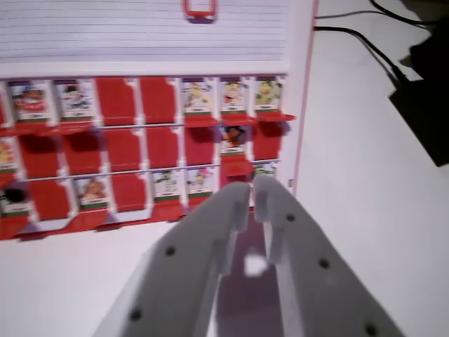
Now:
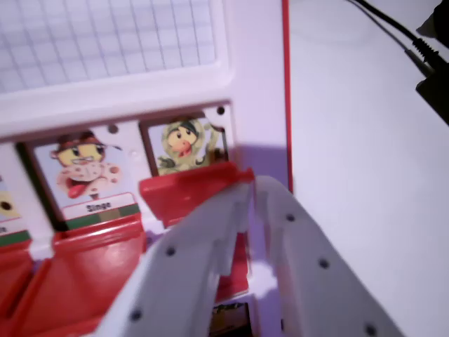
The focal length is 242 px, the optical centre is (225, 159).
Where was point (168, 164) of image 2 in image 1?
[258, 97]
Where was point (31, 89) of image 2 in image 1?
[228, 61]
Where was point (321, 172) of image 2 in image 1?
[320, 134]
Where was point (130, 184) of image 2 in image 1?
[244, 101]
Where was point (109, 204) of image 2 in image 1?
[235, 108]
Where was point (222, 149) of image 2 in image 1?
[278, 94]
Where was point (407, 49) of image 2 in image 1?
[389, 72]
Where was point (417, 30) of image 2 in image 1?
[399, 61]
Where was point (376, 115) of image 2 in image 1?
[359, 109]
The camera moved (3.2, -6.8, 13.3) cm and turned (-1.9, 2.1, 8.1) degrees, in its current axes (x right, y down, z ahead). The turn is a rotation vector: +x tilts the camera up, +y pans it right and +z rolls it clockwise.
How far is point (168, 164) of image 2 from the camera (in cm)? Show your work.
Same point in image 1: (258, 97)
Lens distortion: small
With the camera's turn undone = (258, 97) rotated by (1.9, -2.1, -8.1) degrees = (240, 85)
Shift in y = 85 - 164 = -79 px
Pixels from centre = 85 - 159 = -74 px
Depth = (focal length * move down - pixels from centre * move ahead) / shift = (242 * (-6.8) - (-74) * 13.3) / (-79) = (-1645.6 - (-984.2)) / (-79) = -661.4 / (-79) = 8.4 cm
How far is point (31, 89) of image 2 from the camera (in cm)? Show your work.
Same point in image 1: (228, 61)
Lens distortion: small
With the camera's turn undone = (228, 61) rotated by (1.9, -2.1, -8.1) degrees = (205, 53)
Shift in x = 205 - 31 = 174 px
Pixels from centre = 205 - 225 = -20 px
Depth = (focal length * move right - pixels from centre * move ahead) / shift = (242 * 3.2 - (-20) * 13.3) / 174 = (774.4 - (-266)) / 174 = 1040.4 / 174 = 6.0 cm
